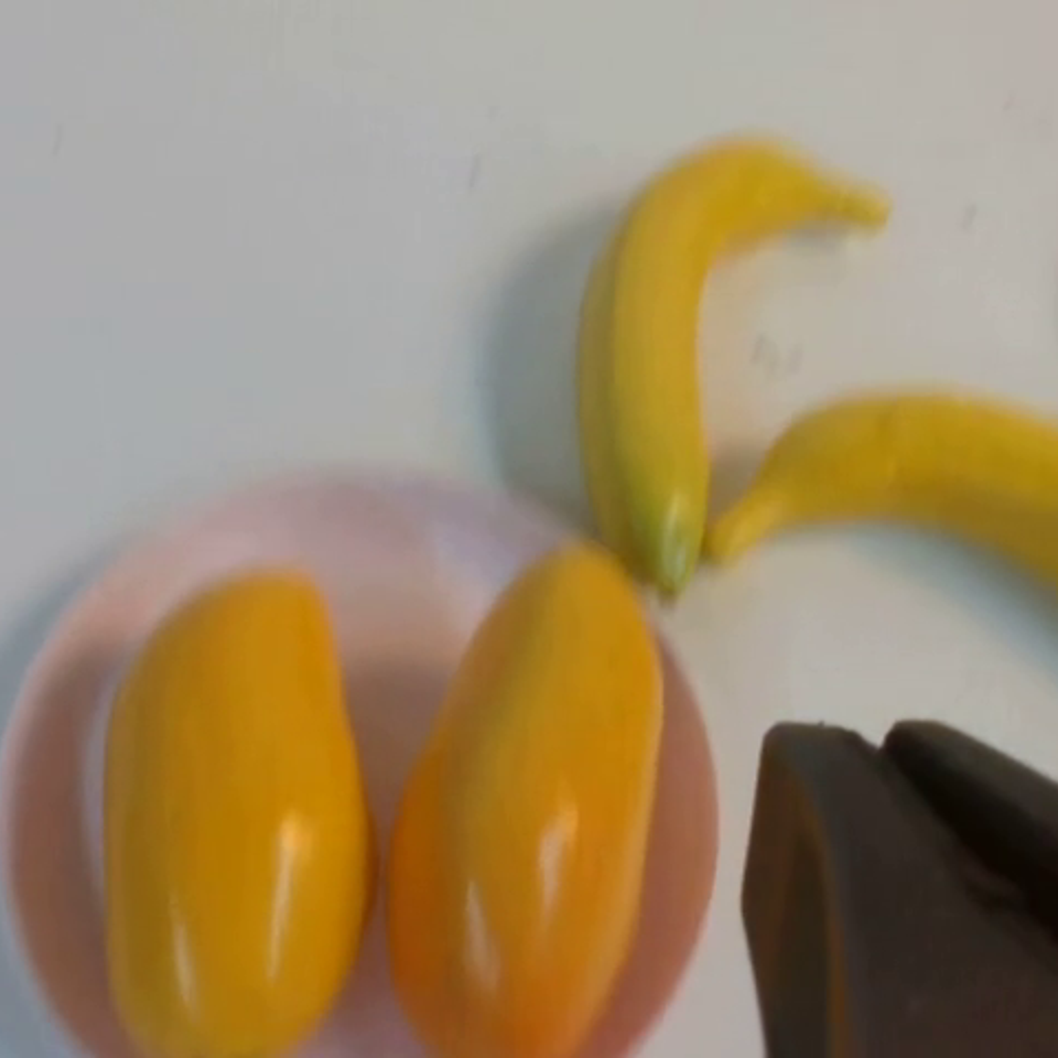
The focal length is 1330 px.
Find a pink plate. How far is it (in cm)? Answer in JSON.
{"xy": [408, 556], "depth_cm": 40.3}
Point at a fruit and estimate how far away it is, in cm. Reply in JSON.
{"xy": [516, 860], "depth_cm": 28.1}
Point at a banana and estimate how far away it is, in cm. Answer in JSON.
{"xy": [737, 192], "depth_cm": 44.0}
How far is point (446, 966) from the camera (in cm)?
28.5
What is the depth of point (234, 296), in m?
0.470
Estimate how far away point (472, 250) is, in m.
0.480
